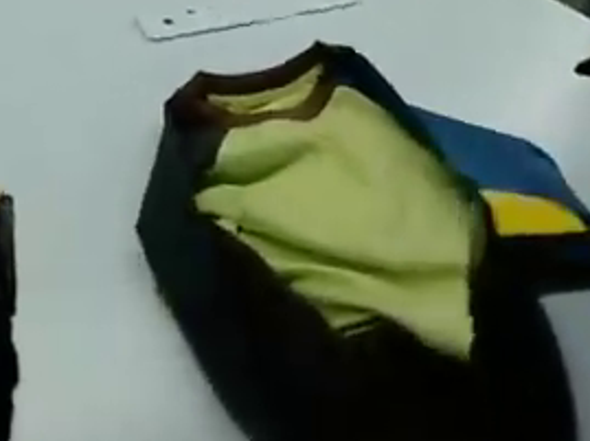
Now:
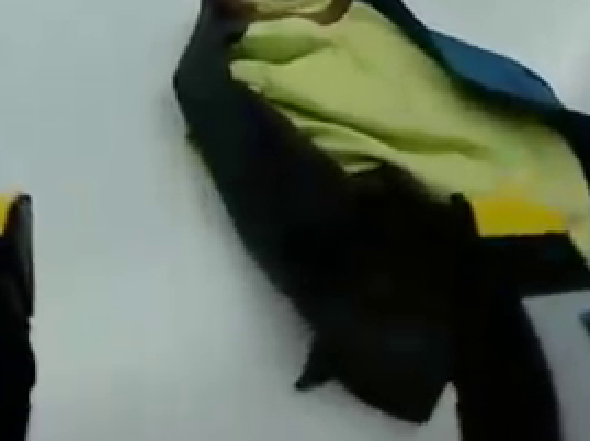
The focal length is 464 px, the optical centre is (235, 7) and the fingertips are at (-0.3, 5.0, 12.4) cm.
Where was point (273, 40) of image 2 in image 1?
[247, 155]
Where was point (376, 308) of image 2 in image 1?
out of view
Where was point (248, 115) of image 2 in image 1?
[220, 264]
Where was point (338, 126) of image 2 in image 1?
[323, 264]
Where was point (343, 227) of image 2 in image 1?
[334, 389]
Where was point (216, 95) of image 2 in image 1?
[182, 242]
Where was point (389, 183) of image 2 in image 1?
[387, 344]
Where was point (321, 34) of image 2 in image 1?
[301, 134]
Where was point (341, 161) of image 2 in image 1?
[326, 312]
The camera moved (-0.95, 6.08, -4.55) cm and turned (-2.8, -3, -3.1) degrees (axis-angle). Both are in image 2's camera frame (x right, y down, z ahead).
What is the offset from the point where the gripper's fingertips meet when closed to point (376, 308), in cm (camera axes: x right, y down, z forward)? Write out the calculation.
Same point in image 1: out of view, so can't triangulate
Depth ≈ 16.1 cm
Right of the camera ≈ 6.0 cm
Down from the camera ≈ 12.9 cm
From the fingertips = (right, down, depth) − fingertips = (6.0, 12.9, 16.1) − (-0.3, 5.0, 12.4) = (6.3, 7.9, 3.7) cm
Between the fingers? no
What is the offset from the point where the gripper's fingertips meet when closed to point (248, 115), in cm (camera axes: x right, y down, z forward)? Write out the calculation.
Same point in image 1: (220, 264)
Lens distortion: too large to triangulate
Depth ≈ 25.5 cm
Right of the camera = (x − centre x) × depth / focal length = (248 − 235) × 25.5 / 464 = 0.7 cm
Down from the camera = (y − centre y) × depth / focal length = (115 − 7) × 25.5 / 464 = 5.9 cm
From the fingertips = (right, down, depth) − fingertips = (0.7, 5.9, 25.5) − (-0.3, 5.0, 12.4) = (1.0, 0.9, 13.1) cm
Between the fingers? no
